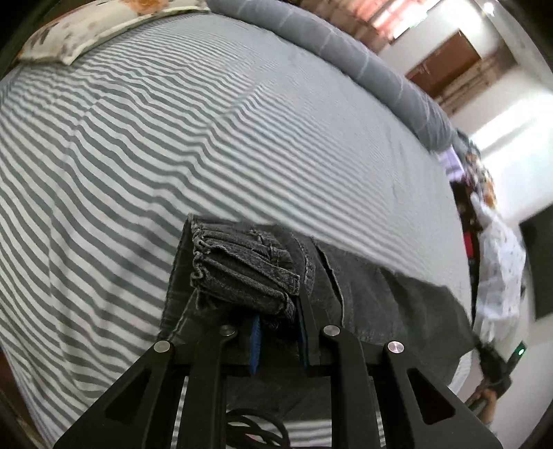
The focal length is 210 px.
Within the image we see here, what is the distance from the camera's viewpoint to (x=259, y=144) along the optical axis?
291 millimetres

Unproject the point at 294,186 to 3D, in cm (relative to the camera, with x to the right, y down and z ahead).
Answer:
(2.3, -6.7, 29.2)

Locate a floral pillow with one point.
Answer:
(86, 31)

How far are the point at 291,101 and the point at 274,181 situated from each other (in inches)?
9.26

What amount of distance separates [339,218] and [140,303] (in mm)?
282

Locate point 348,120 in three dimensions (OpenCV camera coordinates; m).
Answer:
(0.181, -0.296, 0.472)

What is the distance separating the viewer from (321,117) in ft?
1.337

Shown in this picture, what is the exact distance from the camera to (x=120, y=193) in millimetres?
175

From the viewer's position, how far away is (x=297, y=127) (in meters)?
0.349

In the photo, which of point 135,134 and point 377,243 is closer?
point 135,134

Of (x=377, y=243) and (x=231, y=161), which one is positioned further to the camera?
(x=377, y=243)

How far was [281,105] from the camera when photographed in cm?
35.7

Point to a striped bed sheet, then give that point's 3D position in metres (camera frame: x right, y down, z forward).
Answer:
(172, 155), at (-0.126, -0.094, 0.219)

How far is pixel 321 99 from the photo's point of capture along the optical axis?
45.1 cm

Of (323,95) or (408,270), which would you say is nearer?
(408,270)

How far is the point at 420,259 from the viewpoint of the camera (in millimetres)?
410

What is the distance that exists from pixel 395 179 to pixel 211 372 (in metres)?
0.567

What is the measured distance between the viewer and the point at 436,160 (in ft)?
3.089
